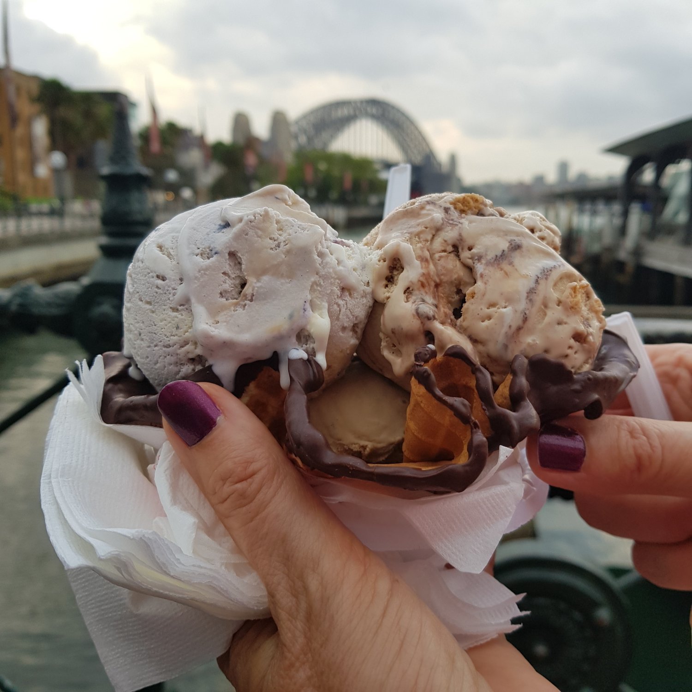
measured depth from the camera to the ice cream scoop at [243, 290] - 19.0cm
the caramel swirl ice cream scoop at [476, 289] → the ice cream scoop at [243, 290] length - 6.0cm
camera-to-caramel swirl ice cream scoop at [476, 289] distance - 19.6cm
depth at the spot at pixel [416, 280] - 19.4cm
